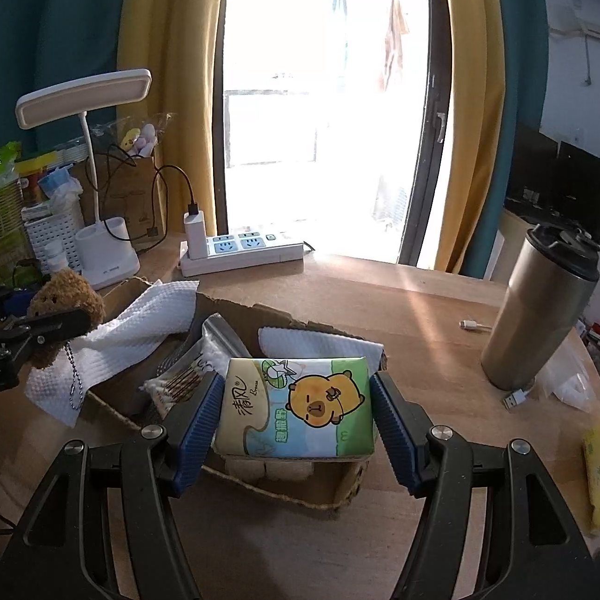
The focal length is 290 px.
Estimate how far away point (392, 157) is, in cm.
114.3
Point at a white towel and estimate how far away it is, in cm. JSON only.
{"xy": [120, 343], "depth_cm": 21.9}
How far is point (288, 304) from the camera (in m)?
0.356
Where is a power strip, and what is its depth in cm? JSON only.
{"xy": [236, 250], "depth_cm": 40.9}
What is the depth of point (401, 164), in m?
1.125
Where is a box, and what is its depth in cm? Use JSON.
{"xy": [332, 485], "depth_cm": 17.5}
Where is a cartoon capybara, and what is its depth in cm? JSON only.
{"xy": [319, 399], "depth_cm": 11.2}
